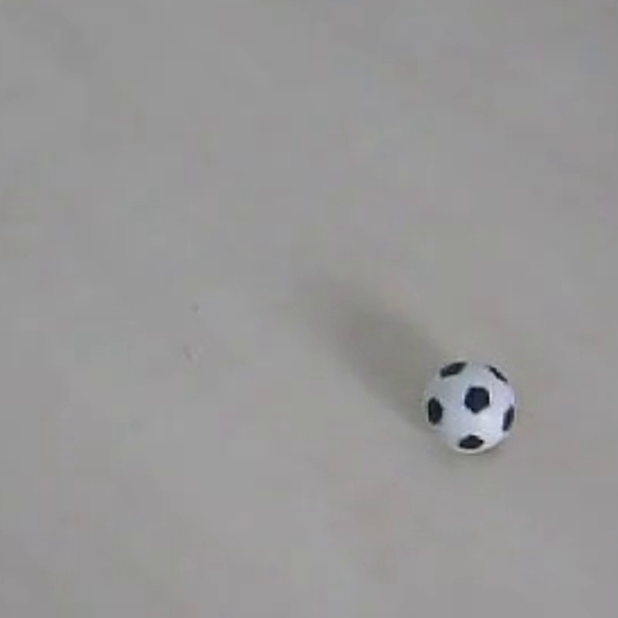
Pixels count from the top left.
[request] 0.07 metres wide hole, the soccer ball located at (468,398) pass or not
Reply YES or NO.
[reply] YES
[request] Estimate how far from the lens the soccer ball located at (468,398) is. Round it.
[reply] Approx. 42 centimetres
